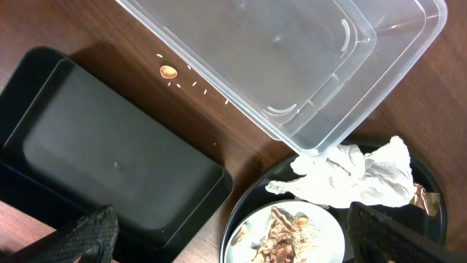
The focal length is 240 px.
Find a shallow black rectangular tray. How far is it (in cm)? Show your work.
Location: (91, 156)
Edges: (54, 227), (138, 109)
Apparent size = sqrt((138 - 54)^2 + (227 - 109)^2) = 145 px
True size: about 18.1 cm
Depth = focal length * true size / apparent size = 240 * 18.1 / 145 = 30.0 cm
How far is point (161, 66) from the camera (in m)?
0.29
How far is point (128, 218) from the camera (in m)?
0.34
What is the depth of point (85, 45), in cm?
28.2
